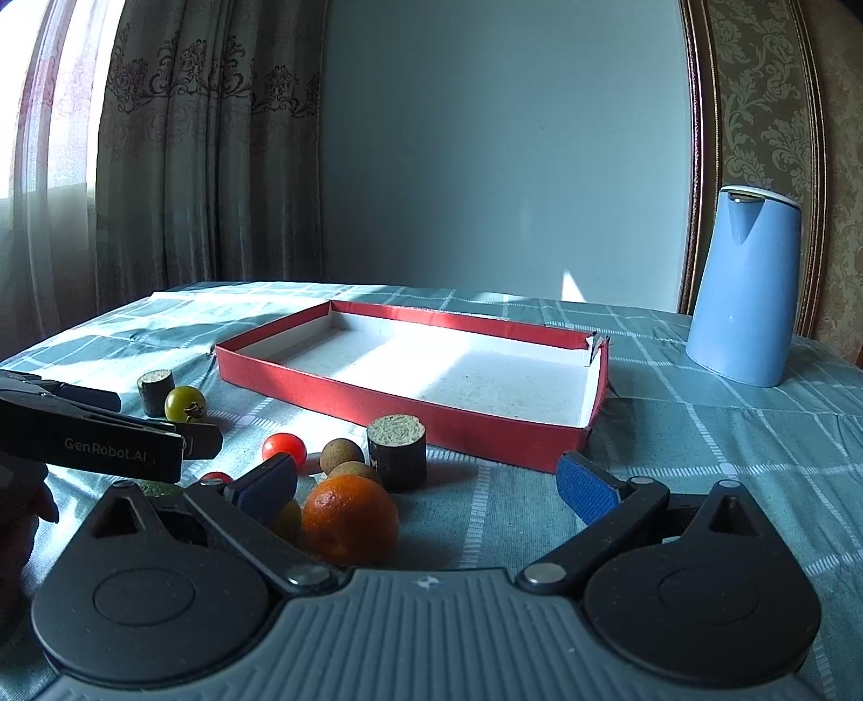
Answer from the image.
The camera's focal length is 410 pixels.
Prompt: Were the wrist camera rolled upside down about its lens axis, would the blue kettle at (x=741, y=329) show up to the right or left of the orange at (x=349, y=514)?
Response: left

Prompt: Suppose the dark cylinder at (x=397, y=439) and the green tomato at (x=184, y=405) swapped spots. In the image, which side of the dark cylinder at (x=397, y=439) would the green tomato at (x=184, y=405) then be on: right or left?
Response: right

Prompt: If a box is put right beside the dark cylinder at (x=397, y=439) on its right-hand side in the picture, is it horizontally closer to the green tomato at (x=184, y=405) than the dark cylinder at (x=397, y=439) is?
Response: no

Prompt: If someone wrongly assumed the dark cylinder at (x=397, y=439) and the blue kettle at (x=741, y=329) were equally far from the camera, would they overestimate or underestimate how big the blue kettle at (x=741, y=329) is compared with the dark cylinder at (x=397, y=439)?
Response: underestimate

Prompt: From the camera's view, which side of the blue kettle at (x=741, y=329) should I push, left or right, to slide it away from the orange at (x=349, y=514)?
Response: left

